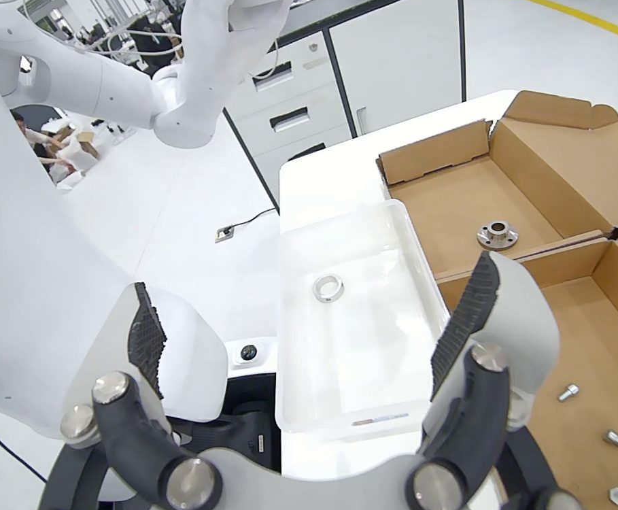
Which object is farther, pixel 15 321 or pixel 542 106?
pixel 542 106

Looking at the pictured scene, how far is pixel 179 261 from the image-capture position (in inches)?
82.13

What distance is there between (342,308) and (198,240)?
72.28 inches

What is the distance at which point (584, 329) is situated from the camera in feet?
1.17

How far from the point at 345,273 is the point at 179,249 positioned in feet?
6.20

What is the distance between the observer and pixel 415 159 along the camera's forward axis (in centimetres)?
61.7

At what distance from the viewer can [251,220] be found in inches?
81.27

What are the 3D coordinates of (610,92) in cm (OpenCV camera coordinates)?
(171.6, -93.4, 169.3)

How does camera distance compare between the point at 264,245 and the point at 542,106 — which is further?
the point at 264,245

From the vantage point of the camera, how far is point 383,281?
0.51 m

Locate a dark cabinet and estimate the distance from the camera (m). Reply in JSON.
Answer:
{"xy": [389, 47], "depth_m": 0.909}

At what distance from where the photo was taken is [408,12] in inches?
33.51

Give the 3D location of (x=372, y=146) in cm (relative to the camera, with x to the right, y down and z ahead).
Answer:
(14.6, -25.7, 77.3)

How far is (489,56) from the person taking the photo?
7.976 feet

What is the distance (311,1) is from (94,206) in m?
3.12

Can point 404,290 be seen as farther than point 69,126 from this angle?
No

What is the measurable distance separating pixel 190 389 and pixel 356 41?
3.085 feet

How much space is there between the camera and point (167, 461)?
0.06 meters
